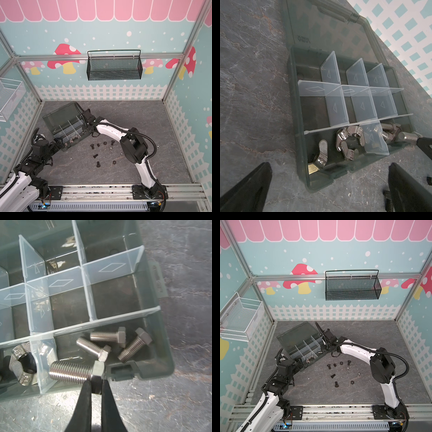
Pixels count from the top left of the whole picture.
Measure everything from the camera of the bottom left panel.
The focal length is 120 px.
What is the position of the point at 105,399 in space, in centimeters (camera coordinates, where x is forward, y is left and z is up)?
(7.6, 0.1, -4.3)

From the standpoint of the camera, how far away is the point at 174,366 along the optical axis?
0.13 metres

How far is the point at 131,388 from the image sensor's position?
17.7cm

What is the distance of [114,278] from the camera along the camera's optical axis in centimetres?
18.6

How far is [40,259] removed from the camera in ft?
0.60

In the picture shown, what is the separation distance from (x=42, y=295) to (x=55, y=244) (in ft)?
0.25

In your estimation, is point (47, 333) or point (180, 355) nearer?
point (47, 333)

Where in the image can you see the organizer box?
(170, 365)

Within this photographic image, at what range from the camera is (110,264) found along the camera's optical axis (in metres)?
0.15

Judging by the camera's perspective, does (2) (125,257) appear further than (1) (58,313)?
No

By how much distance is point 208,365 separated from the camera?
173mm

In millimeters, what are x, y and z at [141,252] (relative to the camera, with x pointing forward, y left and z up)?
(138, -40, 79)

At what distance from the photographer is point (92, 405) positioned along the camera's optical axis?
17.9cm

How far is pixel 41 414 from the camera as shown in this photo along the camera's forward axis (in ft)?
0.60

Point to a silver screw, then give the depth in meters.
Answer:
[71,371], 0.102 meters

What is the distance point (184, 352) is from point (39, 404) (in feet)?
0.75

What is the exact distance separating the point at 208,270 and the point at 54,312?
0.24 m

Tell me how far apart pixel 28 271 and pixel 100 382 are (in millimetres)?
154

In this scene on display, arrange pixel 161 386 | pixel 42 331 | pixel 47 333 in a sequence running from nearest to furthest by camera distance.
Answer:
pixel 47 333
pixel 42 331
pixel 161 386
